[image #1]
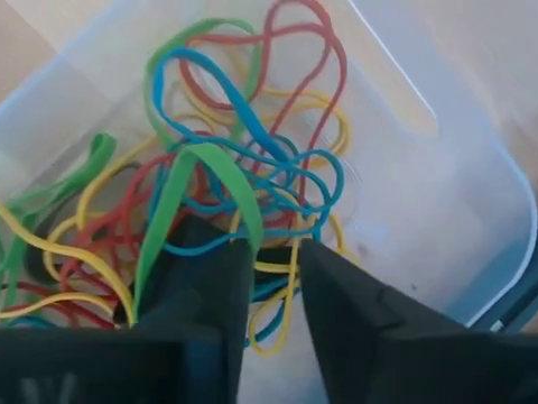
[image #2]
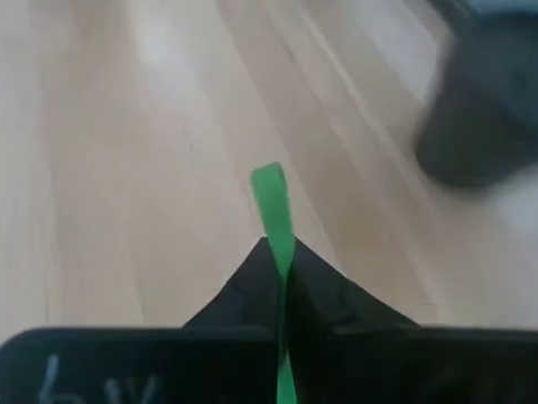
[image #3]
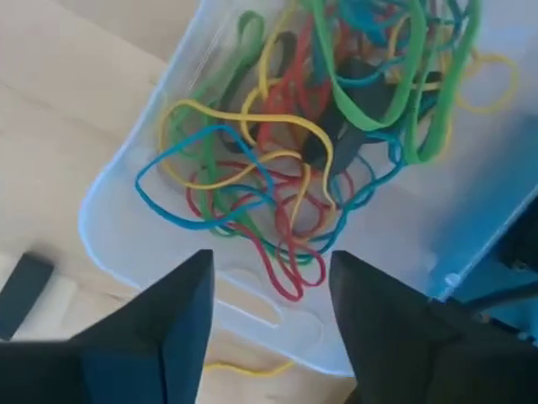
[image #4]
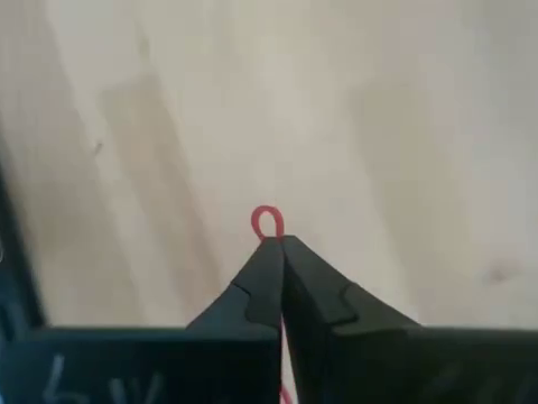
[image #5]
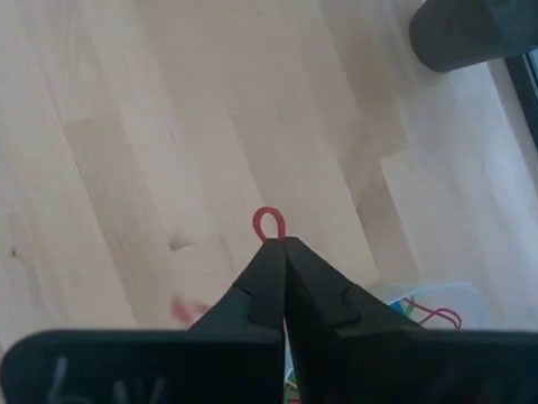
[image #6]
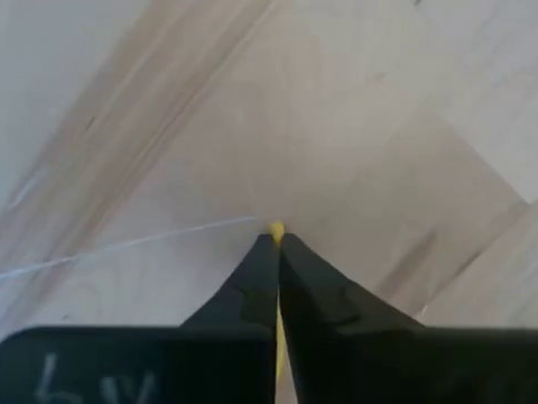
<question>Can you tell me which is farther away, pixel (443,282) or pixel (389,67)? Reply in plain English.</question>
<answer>Farther: pixel (443,282)</answer>
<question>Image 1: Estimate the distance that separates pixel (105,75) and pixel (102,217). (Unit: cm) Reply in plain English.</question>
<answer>My estimate is 6.7 centimetres.</answer>
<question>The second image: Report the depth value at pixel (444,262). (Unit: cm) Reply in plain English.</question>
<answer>Close to 27.6 centimetres.</answer>
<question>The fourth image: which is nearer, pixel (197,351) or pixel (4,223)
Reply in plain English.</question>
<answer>It's pixel (197,351).</answer>
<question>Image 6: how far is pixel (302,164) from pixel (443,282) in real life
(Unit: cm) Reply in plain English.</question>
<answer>roughly 5.1 centimetres</answer>
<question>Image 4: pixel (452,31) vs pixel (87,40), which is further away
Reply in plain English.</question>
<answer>I think pixel (452,31).</answer>
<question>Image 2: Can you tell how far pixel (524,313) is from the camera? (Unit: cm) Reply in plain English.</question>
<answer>It's 26.4 centimetres away.</answer>
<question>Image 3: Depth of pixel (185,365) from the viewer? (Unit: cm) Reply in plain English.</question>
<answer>It's 6.1 centimetres away.</answer>
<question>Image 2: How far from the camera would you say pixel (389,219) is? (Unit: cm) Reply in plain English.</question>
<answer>Maybe 28.9 centimetres.</answer>
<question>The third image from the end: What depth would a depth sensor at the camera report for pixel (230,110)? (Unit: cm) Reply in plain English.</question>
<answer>Estimated at 19.4 centimetres.</answer>
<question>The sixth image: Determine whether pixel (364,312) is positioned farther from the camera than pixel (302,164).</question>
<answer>No</answer>
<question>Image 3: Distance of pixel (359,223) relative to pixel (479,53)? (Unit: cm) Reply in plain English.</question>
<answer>I get 11.1 centimetres.</answer>
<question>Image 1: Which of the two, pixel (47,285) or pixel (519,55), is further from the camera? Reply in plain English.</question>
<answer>That's pixel (519,55).</answer>
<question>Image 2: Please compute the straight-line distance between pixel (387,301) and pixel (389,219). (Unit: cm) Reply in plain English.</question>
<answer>Approximately 6.5 centimetres.</answer>
